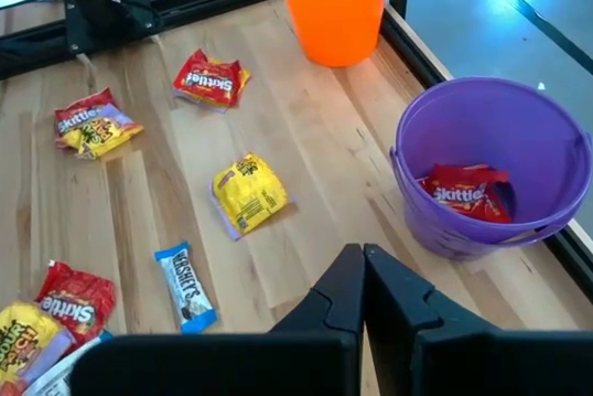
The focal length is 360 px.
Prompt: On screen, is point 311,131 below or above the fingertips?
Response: above

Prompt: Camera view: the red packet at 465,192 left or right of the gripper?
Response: right

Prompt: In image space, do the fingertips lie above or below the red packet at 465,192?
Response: below

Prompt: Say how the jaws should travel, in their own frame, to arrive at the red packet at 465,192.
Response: 12.2 cm right, 6.4 cm down, 24.0 cm forward

